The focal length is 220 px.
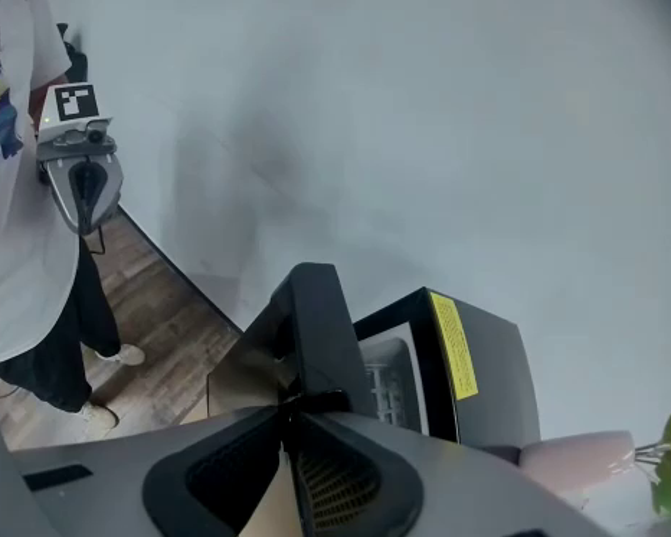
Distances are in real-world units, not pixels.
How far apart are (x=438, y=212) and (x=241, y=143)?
514mm

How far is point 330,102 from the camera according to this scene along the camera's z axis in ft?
1.33

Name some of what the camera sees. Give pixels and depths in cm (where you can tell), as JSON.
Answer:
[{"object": "pink vase", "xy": [578, 455]}, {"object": "door", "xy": [316, 326], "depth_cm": 10.7}]

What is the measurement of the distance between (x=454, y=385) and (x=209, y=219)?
2.822 ft

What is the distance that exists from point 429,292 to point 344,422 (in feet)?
0.39

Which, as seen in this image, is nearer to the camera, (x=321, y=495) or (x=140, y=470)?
(x=140, y=470)

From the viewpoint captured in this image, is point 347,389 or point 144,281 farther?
point 144,281

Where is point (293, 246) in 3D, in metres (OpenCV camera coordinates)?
(-0.127, -0.067, 0.655)

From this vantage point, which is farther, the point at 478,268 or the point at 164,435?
the point at 478,268

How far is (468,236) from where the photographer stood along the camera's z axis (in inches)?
17.60

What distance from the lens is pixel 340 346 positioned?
0.11 metres

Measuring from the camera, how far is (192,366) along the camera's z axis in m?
0.92

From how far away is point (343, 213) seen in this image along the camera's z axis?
537 mm

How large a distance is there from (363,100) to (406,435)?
0.50 m

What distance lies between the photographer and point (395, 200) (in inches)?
18.66

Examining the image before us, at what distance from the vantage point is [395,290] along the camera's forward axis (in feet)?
1.94

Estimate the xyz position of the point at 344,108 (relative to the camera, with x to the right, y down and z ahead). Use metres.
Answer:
(0.030, -0.324, 0.406)

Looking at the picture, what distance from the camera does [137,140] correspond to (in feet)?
2.07
